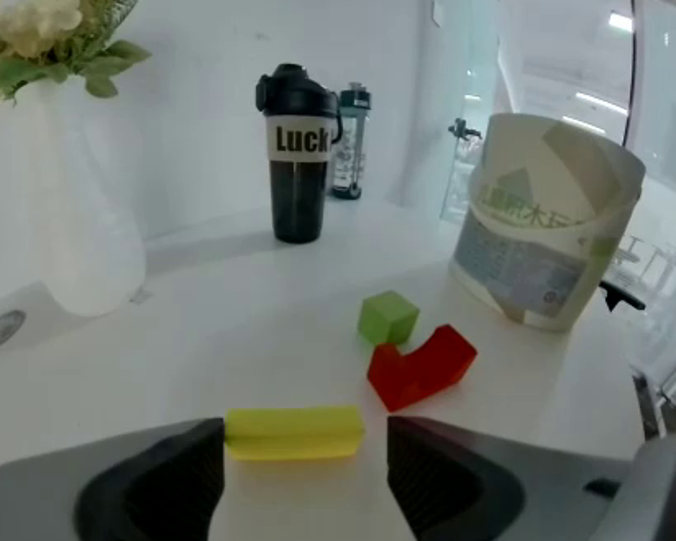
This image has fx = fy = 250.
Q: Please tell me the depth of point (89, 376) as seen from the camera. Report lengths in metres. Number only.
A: 0.115
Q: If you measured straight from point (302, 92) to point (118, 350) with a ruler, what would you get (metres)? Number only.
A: 0.305
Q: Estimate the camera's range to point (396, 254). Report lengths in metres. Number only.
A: 0.338
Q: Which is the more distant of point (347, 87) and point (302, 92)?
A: point (347, 87)
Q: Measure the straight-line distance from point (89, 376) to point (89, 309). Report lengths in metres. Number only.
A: 0.074
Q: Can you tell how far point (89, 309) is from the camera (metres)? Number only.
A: 0.155
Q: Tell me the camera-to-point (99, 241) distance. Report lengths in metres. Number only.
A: 0.157
